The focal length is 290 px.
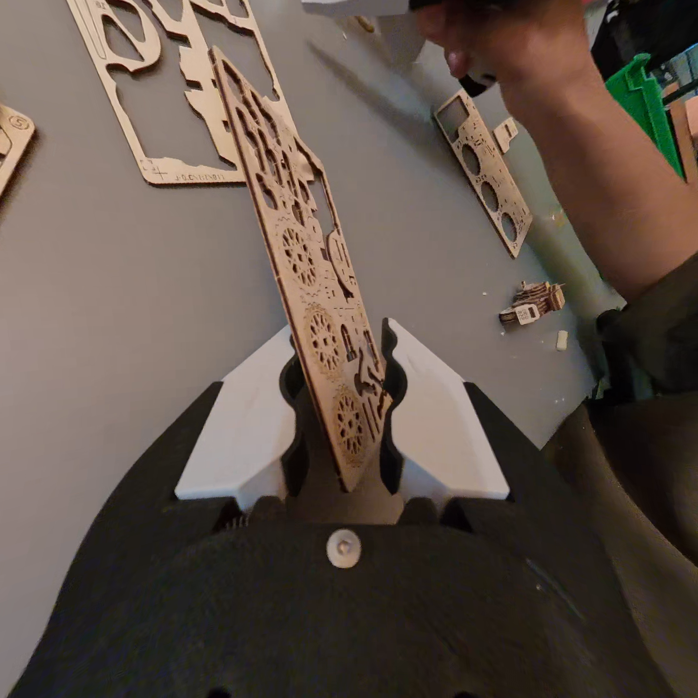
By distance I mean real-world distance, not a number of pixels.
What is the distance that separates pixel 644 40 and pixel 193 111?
3.635m

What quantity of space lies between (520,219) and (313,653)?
412 mm

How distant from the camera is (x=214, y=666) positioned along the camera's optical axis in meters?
0.038

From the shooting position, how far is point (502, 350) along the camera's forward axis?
283 mm

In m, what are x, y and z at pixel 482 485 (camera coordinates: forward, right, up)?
(0.064, 0.029, -0.030)

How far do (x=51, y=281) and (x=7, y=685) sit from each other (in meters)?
0.127

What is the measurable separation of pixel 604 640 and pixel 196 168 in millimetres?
193

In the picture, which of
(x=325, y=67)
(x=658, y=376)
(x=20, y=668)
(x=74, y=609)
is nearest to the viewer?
(x=74, y=609)

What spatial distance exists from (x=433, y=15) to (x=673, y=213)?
0.813ft

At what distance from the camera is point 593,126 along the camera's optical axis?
8.41 inches

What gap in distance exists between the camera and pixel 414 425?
7.8 cm

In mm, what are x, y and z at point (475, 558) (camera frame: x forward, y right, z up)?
(49, 21, -35)

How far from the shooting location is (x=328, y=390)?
11.0 cm

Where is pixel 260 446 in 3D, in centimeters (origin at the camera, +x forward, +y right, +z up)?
(7.2, -2.2, -2.4)

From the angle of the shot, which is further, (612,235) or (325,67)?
(612,235)

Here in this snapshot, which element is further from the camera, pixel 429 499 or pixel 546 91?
pixel 546 91

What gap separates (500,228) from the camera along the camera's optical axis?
30.8 centimetres

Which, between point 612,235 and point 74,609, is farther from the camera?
point 612,235

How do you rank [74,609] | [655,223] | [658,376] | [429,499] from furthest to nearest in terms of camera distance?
[658,376] > [655,223] > [429,499] > [74,609]

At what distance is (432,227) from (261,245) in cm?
15.5

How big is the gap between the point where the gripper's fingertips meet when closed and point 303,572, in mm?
117

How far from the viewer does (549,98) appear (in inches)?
8.10

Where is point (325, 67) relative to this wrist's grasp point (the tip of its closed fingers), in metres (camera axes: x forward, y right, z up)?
(0.047, -0.016, 0.178)

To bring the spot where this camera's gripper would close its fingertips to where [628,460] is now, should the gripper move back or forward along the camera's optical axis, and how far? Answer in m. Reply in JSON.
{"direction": "forward", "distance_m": 0.121}

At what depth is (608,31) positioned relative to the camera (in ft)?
7.025

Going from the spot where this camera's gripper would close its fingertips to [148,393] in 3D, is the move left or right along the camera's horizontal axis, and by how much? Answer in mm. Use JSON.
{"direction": "left", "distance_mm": 81}

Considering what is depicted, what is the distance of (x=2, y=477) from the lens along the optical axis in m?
0.093
